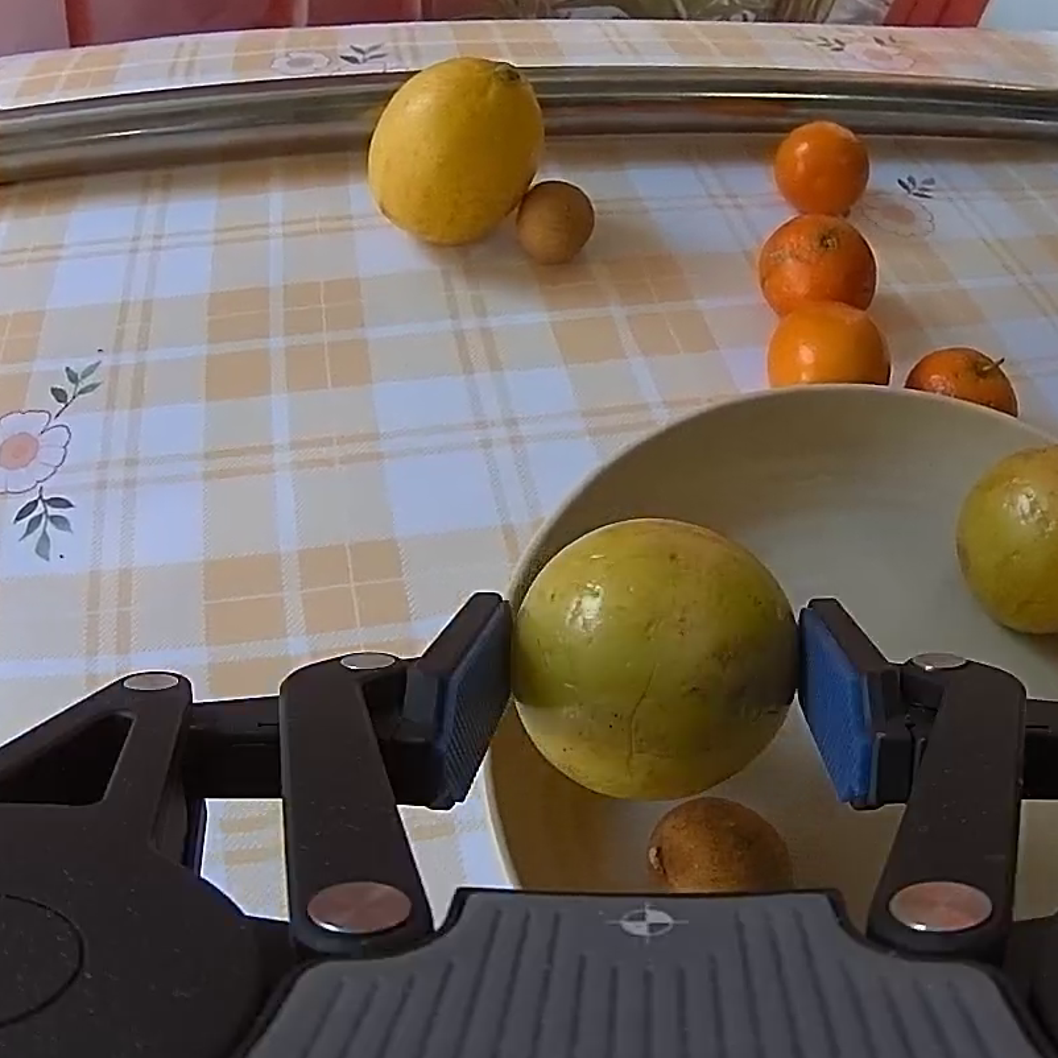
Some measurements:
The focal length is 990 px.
(1) the move from the small brown round fruit at pixel (707,844) to the long metal pole at pixel (246,119) in camera left/right, up/down, forward/back?
1. 6 inches left; 7 inches down; 7 inches forward
2. 6 inches left; 7 inches up; 7 inches forward
3. 6 inches right; 7 inches up; 7 inches forward
4. 6 inches right; 7 inches down; 7 inches forward
Solution: 2
(2) Estimate the width of the large lemon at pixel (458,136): is it below 3 inches?
1. Yes
2. No
Solution: 1
(3) in terms of distance from the camera, is the large lemon farther or closer than the small brown round fruit at pixel (707,844)?
1. closer
2. farther
Solution: 2
